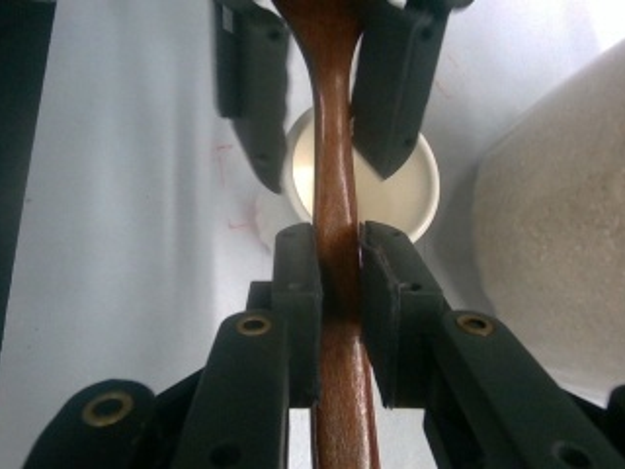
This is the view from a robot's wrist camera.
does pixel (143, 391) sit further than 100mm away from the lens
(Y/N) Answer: N.
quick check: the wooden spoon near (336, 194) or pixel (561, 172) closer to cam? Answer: wooden spoon near (336, 194)
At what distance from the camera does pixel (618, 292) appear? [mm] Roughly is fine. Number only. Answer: 151
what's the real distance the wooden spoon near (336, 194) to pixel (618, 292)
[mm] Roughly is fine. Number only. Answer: 119
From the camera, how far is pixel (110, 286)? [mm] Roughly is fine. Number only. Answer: 188
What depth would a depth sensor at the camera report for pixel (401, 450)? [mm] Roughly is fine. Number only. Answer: 209
